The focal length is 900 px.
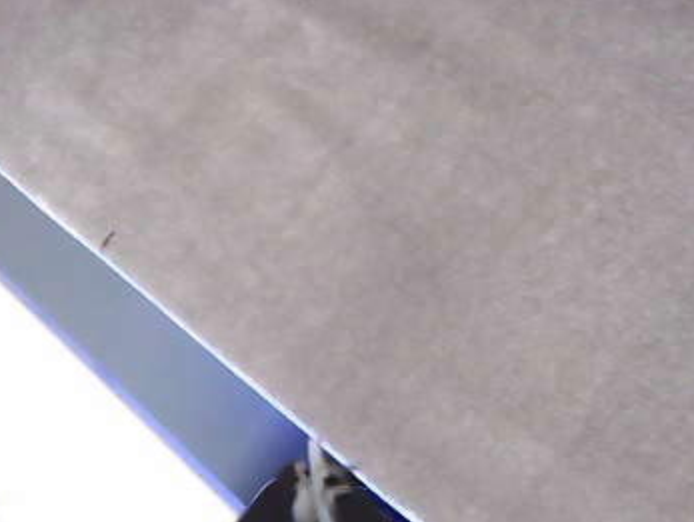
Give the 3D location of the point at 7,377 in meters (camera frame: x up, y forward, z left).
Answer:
(-0.052, 0.394, 0.151)

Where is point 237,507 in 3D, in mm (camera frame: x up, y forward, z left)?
(-95, 343, 43)

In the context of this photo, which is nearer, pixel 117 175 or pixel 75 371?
pixel 75 371

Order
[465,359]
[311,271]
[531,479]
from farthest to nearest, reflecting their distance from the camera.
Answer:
1. [311,271]
2. [465,359]
3. [531,479]

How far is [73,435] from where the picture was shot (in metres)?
0.371

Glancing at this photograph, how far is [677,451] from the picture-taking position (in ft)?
0.971

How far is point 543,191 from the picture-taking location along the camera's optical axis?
0.343 metres

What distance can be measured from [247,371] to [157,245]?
0.077m

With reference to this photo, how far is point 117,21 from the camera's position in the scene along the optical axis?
453mm

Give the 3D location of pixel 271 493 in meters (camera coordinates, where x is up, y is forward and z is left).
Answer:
(-0.030, 0.115, 0.010)

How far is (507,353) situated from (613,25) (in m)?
0.134

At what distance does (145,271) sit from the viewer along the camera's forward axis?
395 millimetres

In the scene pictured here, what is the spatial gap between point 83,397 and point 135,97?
0.147 meters

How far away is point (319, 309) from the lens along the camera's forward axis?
1.179 ft

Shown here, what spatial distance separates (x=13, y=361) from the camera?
395 mm

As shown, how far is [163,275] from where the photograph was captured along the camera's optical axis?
0.391m

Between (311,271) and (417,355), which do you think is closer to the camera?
(417,355)

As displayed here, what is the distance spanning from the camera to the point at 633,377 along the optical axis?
308 millimetres

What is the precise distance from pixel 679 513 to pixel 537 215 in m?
0.116

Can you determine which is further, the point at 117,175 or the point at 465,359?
the point at 117,175

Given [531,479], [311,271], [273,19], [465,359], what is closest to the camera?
[531,479]

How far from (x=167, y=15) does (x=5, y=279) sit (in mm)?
149

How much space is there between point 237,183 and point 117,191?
0.062 meters
